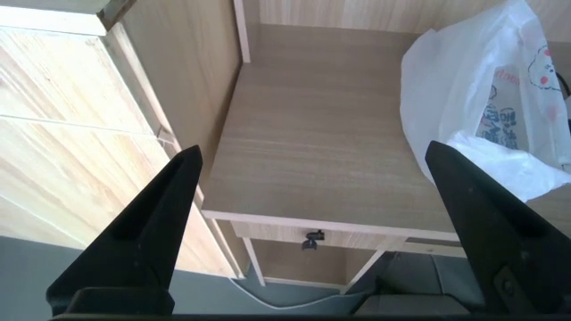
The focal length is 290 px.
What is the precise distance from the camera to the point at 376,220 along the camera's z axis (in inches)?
16.09

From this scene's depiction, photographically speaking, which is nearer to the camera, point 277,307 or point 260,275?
point 260,275

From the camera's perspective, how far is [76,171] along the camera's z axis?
0.460m

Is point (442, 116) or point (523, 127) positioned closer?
point (442, 116)

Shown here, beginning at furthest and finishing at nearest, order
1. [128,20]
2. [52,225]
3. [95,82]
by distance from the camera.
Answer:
[52,225] → [95,82] → [128,20]

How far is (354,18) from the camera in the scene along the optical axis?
64.1cm

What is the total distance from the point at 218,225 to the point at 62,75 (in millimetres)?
409

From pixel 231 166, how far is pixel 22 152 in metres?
0.312

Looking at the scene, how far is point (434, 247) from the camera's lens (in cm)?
50.4

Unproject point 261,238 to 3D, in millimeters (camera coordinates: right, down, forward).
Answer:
(-45, 132, 535)

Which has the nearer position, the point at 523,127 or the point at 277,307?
the point at 523,127

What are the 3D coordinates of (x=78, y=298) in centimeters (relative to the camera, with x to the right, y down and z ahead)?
(-4.5, 2.9, 6.3)

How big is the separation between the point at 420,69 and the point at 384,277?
79.8 cm

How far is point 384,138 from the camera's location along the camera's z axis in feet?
1.615

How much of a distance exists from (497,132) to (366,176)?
0.816 ft

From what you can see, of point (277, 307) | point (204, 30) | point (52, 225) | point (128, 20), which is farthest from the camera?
point (277, 307)

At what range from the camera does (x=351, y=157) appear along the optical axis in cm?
46.9

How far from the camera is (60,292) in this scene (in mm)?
67

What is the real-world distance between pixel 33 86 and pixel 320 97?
0.410m

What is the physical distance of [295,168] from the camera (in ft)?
1.491

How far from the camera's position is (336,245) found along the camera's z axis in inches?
21.31

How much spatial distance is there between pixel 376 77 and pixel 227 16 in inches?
11.87

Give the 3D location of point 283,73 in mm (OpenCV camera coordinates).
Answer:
(-6, -183, 577)
